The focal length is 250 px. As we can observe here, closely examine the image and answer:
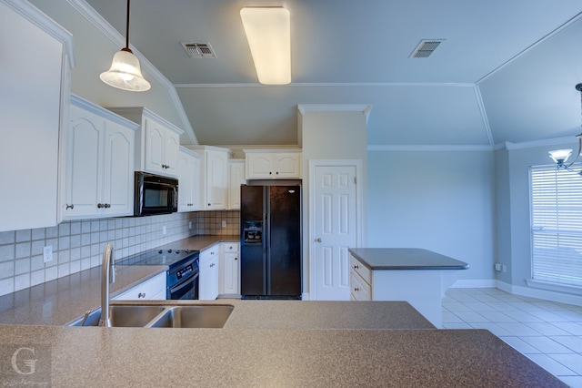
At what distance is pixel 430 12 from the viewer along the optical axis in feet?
7.39

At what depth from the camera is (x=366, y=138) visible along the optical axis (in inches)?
152

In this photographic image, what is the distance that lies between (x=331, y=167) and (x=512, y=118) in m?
2.80

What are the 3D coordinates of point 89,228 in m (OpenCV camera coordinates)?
(-1.74, 0.30, 2.20)

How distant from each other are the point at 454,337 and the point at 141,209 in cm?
242

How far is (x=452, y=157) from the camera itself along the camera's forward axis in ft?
15.2

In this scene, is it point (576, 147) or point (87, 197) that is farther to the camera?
point (576, 147)

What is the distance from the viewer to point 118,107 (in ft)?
8.02

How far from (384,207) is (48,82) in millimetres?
4535

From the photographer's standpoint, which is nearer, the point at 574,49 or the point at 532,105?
the point at 574,49

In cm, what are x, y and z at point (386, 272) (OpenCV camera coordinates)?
(81, 67, 217)

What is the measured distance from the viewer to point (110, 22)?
2.35 meters

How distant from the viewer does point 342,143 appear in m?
3.87

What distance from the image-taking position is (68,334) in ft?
2.64

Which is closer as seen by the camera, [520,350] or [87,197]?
[87,197]

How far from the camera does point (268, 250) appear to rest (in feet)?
12.1

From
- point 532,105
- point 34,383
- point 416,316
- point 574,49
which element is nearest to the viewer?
point 34,383

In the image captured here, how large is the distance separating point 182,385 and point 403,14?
2958 millimetres

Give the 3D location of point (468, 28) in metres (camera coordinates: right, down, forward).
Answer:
(1.72, -1.60, 2.46)

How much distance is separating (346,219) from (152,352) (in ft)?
11.0

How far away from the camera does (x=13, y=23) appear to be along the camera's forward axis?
1162 millimetres

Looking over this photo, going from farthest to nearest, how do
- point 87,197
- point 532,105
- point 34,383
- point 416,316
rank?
1. point 532,105
2. point 87,197
3. point 416,316
4. point 34,383

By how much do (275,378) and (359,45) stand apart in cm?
306
